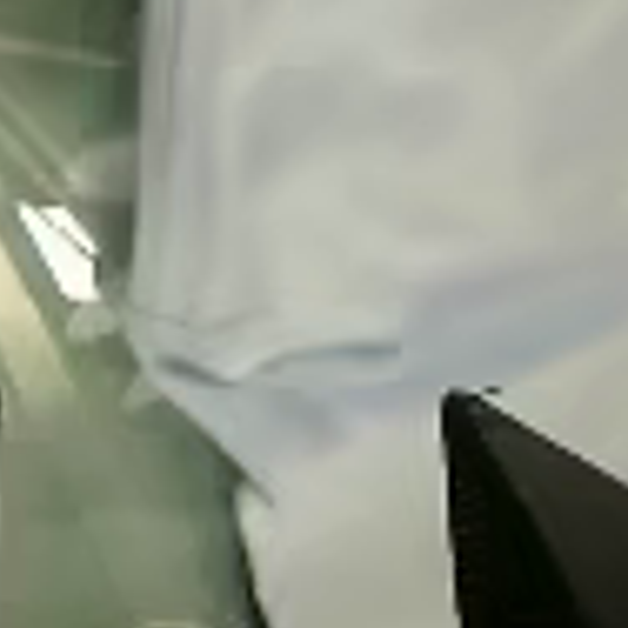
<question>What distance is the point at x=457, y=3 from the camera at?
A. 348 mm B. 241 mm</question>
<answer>B.</answer>
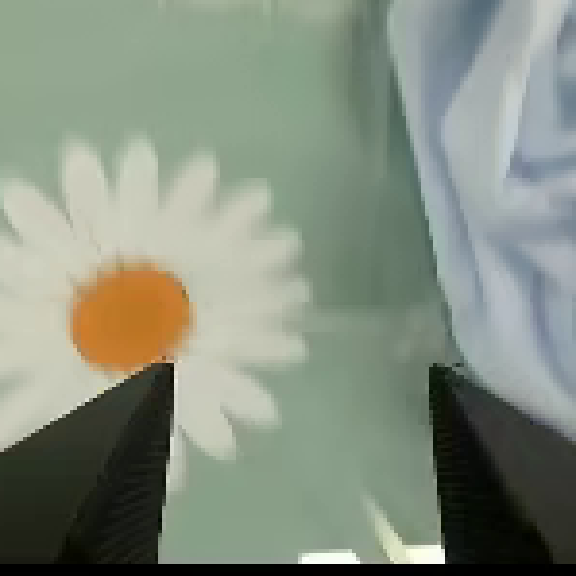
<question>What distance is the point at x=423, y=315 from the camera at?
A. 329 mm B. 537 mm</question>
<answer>A.</answer>
